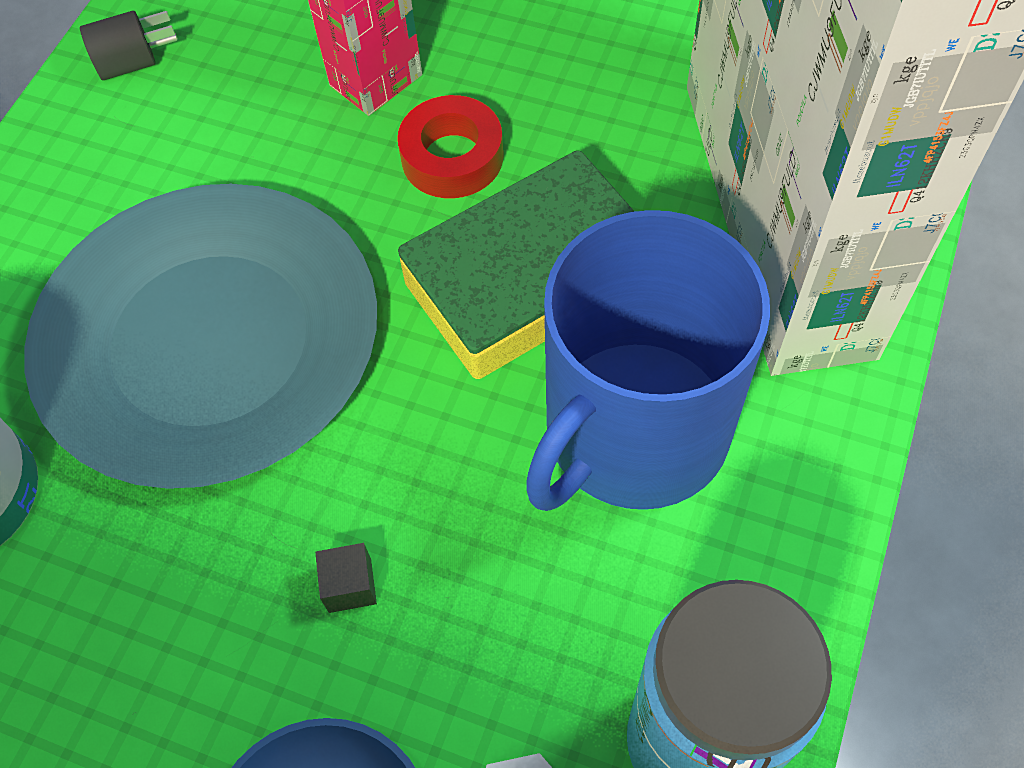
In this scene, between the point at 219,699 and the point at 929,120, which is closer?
the point at 929,120

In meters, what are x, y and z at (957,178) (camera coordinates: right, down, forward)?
(0.174, -0.080, 0.441)

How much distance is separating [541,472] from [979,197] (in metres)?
1.244

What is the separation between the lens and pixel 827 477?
54.3cm

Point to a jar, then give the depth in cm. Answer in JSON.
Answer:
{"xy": [730, 681], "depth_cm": 36.5}

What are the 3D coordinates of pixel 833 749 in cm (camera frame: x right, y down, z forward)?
(13.8, 15.7, 48.5)

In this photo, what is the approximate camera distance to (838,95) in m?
0.418

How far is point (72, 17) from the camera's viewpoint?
1.723 m

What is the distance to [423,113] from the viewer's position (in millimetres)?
634

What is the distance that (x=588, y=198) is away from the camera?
0.585 metres

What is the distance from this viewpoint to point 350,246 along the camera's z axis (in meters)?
0.596

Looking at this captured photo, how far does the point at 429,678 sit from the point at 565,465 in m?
0.117

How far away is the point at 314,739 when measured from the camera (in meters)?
0.481

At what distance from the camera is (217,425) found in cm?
56.3

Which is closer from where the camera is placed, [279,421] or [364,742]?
[364,742]

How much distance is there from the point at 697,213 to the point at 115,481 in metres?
0.334

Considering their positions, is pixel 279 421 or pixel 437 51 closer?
pixel 279 421

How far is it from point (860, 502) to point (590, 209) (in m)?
0.197
